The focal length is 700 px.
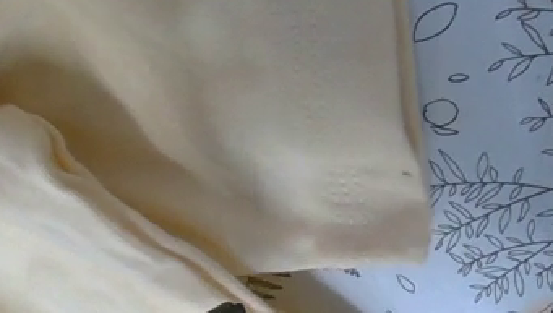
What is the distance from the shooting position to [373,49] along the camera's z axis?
0.448 feet

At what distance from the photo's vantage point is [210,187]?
0.167m

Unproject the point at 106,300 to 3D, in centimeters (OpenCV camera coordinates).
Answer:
(-4.7, 4.1, 20.7)

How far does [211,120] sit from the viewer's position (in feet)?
0.524

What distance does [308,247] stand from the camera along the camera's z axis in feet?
0.540

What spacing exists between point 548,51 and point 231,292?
0.092 m

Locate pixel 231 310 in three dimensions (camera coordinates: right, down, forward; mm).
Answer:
(-9, 30, 139)

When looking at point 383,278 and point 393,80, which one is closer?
point 393,80

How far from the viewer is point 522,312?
0.159 meters

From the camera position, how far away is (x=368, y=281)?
0.171 m

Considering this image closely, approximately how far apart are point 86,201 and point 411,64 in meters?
0.072

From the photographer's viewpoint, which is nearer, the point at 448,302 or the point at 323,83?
the point at 323,83

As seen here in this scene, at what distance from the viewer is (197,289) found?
16.9 centimetres

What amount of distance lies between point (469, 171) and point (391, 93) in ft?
0.077

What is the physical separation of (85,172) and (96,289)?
0.060 m

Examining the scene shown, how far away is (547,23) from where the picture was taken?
12.2 centimetres

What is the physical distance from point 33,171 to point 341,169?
0.062 metres

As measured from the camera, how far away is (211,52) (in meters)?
0.150

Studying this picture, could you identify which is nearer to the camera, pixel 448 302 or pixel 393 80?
pixel 393 80

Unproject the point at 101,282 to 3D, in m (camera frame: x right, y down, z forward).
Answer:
(-0.048, 0.035, 0.203)
